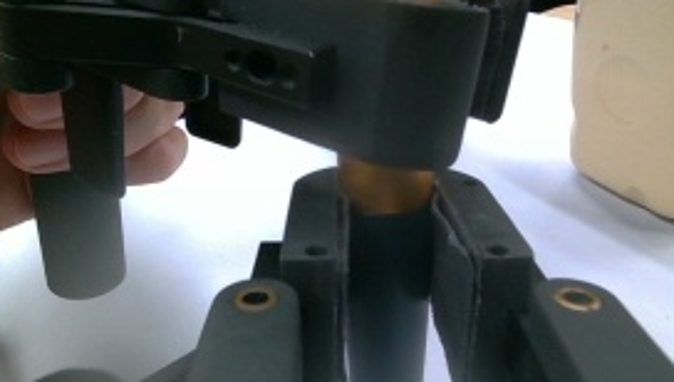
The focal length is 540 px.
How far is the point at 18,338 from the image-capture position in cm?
27.2

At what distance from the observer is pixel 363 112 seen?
2.93 inches

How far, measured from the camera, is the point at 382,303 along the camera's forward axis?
8.7 cm

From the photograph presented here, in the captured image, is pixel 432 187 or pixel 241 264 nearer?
pixel 432 187

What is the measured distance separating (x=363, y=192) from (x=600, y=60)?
0.672ft

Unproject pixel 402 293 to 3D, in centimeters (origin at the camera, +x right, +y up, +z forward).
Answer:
(1.1, -1.7, 8.8)

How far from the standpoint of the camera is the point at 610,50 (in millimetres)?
235

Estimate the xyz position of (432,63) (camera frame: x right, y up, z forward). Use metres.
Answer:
(0.012, 0.016, 0.069)

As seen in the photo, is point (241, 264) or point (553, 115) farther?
point (553, 115)

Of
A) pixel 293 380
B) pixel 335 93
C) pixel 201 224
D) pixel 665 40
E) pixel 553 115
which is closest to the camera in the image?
pixel 293 380

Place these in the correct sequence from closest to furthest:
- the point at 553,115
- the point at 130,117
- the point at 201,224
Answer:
the point at 130,117
the point at 201,224
the point at 553,115

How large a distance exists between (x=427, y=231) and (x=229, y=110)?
0.124 ft

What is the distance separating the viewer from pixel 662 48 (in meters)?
0.21

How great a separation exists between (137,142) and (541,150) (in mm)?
250

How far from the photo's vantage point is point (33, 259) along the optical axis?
33.1 cm

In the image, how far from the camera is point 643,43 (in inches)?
8.62

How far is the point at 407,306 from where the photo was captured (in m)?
0.09

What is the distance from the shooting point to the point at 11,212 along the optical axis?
174 millimetres

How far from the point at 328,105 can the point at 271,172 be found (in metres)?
0.29

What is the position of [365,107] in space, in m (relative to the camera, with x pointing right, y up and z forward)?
(0.004, 0.011, 0.074)

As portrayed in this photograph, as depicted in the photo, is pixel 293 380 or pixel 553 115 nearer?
pixel 293 380

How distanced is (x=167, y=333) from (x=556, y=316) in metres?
0.22
